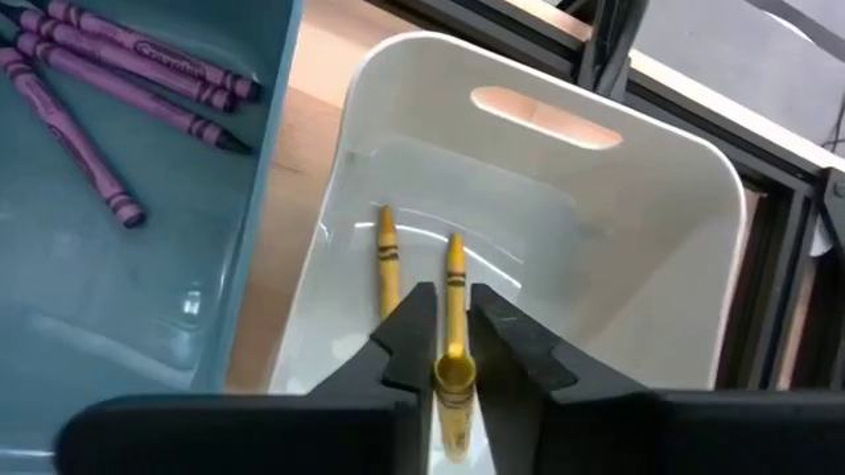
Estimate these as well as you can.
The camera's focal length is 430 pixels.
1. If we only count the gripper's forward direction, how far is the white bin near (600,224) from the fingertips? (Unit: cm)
Looks like 9.3cm.
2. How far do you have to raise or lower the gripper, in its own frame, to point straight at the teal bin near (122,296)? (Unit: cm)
Go 2.6cm down.
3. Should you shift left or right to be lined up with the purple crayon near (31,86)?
Hmm, left.
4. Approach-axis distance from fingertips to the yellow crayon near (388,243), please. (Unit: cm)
8.0cm along the approach axis.
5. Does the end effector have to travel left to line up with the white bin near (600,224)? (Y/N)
N.
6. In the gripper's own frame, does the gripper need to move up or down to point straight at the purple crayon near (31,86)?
It's up.
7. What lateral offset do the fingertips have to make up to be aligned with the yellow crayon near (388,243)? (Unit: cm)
About 2.5cm left.
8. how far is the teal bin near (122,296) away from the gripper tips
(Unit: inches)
My estimate: 5.6in.
